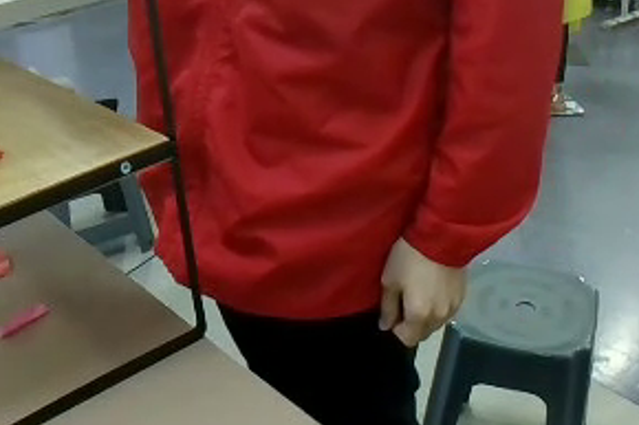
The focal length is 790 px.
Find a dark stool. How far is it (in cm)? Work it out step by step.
Position in the image: (521, 333)
Edges: (434, 378), (588, 396)
Size in the image = √((588 − 434)² + (396 − 378)²) = 155 px
True size ≈ 26.8 cm
Distance = focal length × true size / size in the image = 790 × 26.8 / 155 = 136.6 cm
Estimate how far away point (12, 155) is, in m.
0.509
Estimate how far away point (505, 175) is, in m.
0.569
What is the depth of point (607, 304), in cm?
195.7
